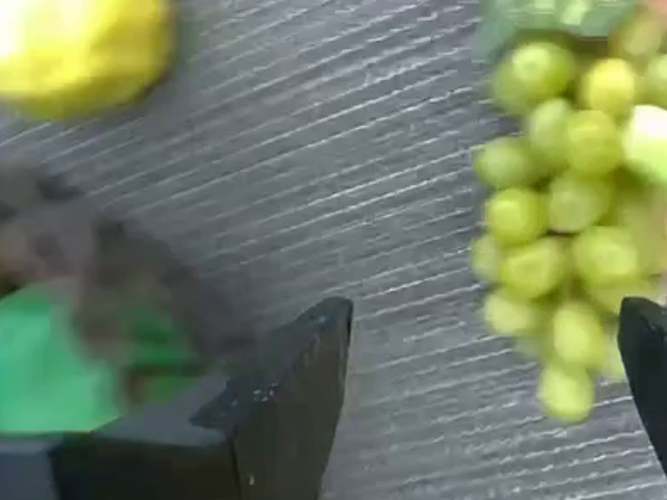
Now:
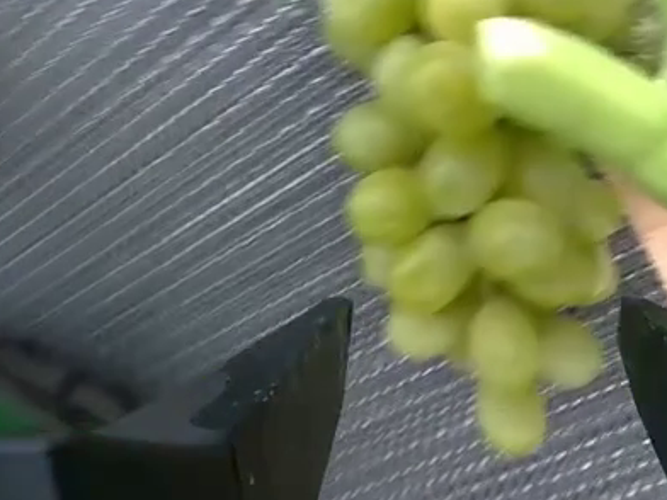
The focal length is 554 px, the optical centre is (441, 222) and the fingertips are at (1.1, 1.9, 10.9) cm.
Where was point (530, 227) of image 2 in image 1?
[625, 248]
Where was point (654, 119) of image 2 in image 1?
out of view
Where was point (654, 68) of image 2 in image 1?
out of view
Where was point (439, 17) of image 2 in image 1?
[594, 94]
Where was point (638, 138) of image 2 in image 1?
out of view
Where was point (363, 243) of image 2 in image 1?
[480, 238]
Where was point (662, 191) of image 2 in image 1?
out of view
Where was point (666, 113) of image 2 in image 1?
out of view
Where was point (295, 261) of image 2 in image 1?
[402, 245]
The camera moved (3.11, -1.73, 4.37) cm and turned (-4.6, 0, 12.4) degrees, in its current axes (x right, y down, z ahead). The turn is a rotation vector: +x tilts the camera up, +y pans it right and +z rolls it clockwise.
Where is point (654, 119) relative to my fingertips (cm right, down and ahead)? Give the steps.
Match in image 1: out of view, so can't triangulate
Estimated depth ≈ 10.1 cm
Right of the camera = (x − centre x) × depth ÷ focal length = (654 − 441) × 10.1 ÷ 554 = 3.9 cm
Down from the camera = (y − centre y) × depth ÷ focal length = (119 − 222) × 10.1 ÷ 554 = -1.9 cm
From the fingertips = (right, down, depth) − fingertips = (3.9, -1.9, 10.1) − (1.1, 1.9, 10.9) = (2.8, -3.8, -0.8) cm
Between the fingers? no
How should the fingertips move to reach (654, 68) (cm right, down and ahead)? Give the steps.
Match in image 1: out of view, so can't triangulate
Estimated depth ≈ 11.0 cm
Right of the camera = (x − centre x) × depth ÷ focal length = (654 − 441) × 11.0 ÷ 554 = 4.2 cm
Down from the camera = (y − centre y) × depth ÷ focal length = (68 − 222) × 11.0 ÷ 554 = -3.1 cm
From the fingertips = (right, down, depth) − fingertips = (4.2, -3.1, 11.0) − (1.1, 1.9, 10.9) = (3.1, -5.0, 0.1) cm
Between the fingers? no
